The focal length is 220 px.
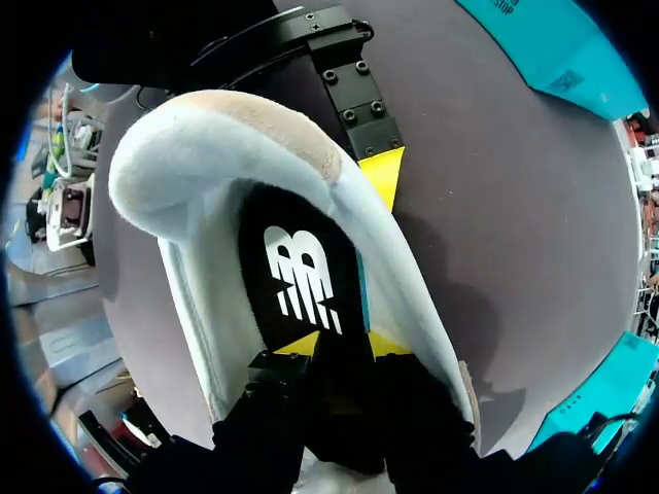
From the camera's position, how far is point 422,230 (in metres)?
0.133

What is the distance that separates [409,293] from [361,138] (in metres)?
0.060

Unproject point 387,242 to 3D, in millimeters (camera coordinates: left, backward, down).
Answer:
(-13, -64, -3)

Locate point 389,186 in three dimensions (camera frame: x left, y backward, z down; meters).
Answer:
(-0.019, -0.085, -0.027)

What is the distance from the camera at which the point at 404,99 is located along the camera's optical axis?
0.413 ft

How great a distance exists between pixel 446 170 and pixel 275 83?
151mm

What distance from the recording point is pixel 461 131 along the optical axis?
12.4 centimetres

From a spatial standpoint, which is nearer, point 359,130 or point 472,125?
point 359,130

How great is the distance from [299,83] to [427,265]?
0.168 meters

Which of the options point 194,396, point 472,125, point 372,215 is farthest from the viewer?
point 194,396

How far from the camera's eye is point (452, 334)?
0.447ft

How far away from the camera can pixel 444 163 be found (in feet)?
0.419

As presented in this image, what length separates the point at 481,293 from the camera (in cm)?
13.2

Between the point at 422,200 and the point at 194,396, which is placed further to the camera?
the point at 194,396

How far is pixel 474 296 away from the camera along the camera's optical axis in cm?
13.3

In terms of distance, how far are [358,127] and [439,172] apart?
0.079 m

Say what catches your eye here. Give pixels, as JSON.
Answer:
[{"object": "black insole", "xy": [300, 272]}]

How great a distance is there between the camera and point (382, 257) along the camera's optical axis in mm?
67
